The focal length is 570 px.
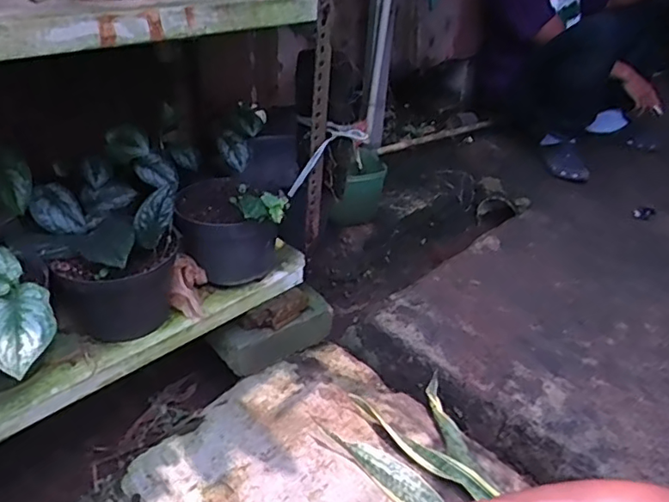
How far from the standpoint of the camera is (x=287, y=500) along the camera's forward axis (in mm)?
804

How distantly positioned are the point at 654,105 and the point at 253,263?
1846mm

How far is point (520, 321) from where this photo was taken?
119.9cm

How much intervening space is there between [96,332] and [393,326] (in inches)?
22.84

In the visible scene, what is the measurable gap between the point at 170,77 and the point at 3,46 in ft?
1.93

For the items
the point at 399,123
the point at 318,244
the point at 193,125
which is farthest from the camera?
the point at 399,123

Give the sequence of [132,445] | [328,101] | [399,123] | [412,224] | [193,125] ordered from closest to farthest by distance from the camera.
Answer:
[328,101] < [132,445] < [193,125] < [412,224] < [399,123]

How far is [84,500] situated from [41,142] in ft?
2.21

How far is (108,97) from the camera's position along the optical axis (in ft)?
3.60

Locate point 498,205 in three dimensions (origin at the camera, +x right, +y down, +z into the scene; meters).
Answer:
(0.539, -0.148, 1.860)

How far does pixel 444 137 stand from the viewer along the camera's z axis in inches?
82.72

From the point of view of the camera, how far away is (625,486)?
0.36m

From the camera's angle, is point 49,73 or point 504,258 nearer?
point 49,73

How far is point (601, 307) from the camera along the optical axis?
1232 mm

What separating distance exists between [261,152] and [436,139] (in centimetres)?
84.4

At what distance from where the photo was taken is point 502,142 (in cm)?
225.0

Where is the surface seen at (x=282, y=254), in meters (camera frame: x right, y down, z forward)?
(-0.098, 0.007, 1.063)

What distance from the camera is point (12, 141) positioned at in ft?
3.49

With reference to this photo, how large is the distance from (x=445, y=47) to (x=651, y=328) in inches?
59.06

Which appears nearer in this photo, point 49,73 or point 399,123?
point 49,73

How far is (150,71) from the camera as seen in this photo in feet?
3.56

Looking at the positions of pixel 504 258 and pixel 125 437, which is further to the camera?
pixel 504 258

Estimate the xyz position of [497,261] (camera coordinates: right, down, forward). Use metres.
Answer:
(0.407, 0.027, 1.413)
